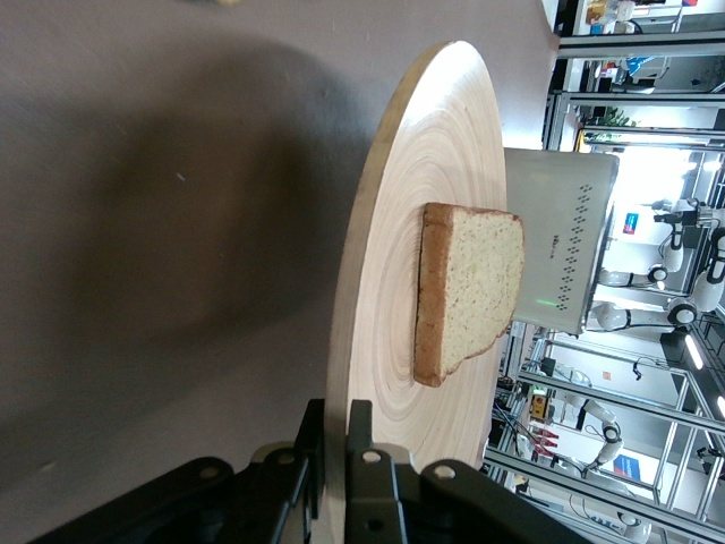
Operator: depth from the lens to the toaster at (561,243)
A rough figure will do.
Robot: 58 centimetres.
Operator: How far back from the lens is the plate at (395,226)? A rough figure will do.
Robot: 22 centimetres.
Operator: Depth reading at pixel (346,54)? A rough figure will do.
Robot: 27 centimetres.
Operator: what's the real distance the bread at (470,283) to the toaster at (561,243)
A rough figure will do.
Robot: 37 centimetres.
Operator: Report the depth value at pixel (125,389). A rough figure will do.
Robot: 17 centimetres.
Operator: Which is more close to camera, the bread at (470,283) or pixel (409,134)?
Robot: Pixel (409,134).
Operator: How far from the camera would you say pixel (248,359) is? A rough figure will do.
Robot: 24 centimetres.
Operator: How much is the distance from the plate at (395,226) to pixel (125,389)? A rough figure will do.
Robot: 14 centimetres.
